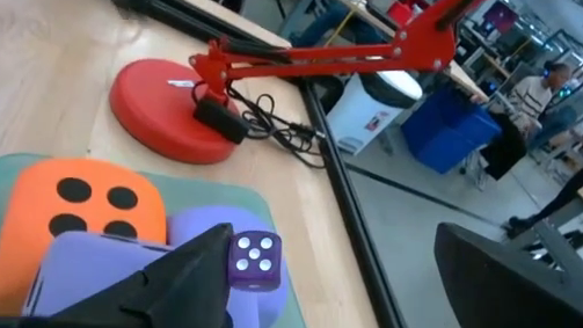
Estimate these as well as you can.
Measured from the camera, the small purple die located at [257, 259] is 10.1 centimeters away.
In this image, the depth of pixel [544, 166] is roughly 415.1 centimeters.
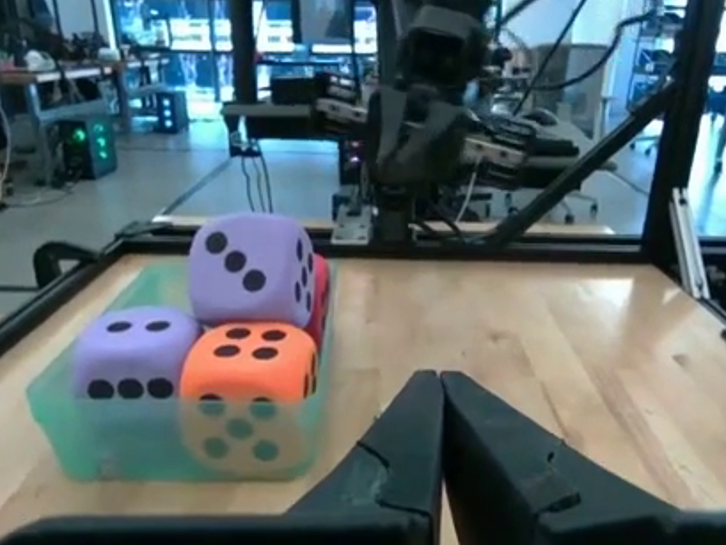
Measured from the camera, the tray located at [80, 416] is 35.5 centimeters away.
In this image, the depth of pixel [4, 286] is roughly 270.1 centimeters.
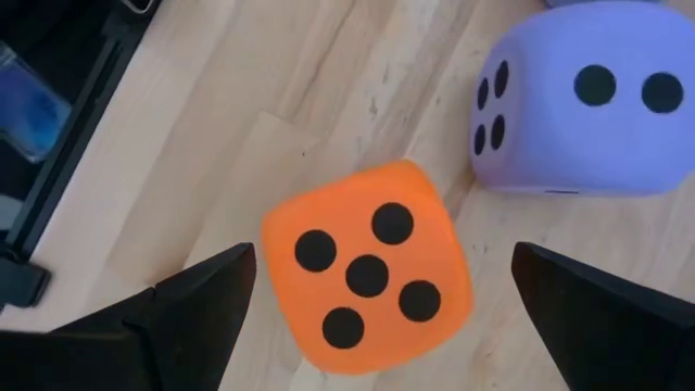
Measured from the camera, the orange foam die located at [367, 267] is 14.0 centimeters away.
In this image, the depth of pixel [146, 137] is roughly 22.2 centimeters.
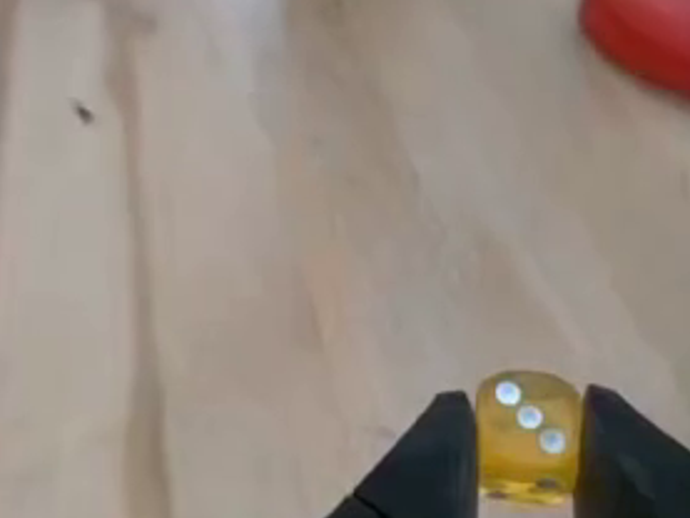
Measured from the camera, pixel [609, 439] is 8.5 centimeters away.
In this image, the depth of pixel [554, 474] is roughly 9.5 centimeters.
